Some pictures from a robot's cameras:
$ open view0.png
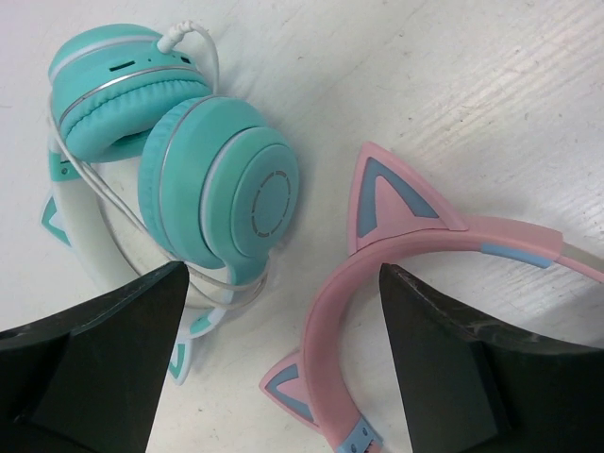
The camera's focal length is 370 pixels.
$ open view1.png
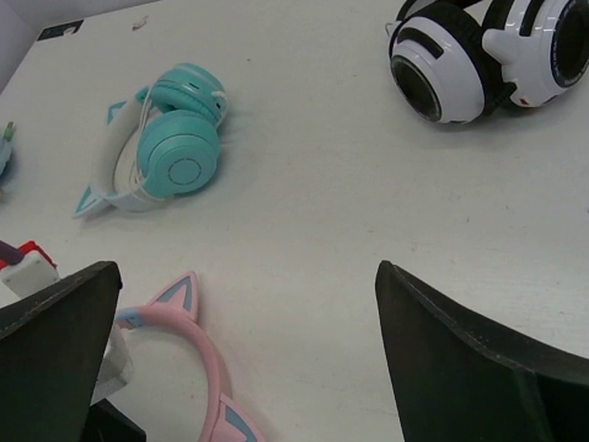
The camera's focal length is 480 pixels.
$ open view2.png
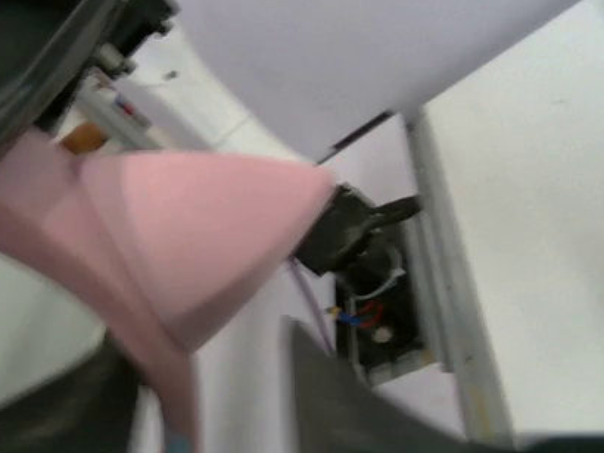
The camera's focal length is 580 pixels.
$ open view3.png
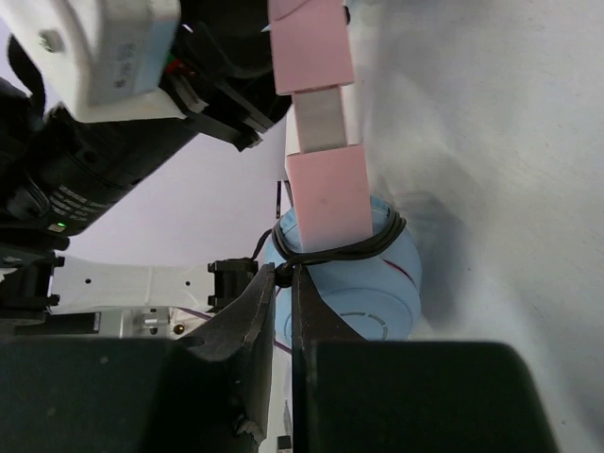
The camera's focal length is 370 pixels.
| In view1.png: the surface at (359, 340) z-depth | 37.0cm. |
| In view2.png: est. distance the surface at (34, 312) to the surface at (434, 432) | 280.3cm. |
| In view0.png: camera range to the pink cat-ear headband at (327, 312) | 19.8cm. |
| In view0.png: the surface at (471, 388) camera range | 7.2cm. |
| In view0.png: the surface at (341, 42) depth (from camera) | 19.0cm. |
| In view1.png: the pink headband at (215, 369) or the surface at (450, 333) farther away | The pink headband at (215, 369). |
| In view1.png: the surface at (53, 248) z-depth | 55.4cm. |
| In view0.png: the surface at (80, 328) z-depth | 8.2cm. |
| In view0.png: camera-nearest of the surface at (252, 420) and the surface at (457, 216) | The surface at (457, 216). |
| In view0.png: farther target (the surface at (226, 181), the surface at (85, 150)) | The surface at (85, 150). |
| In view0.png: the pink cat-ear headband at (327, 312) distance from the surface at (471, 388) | 12.7cm. |
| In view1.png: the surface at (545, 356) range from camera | 8.4cm. |
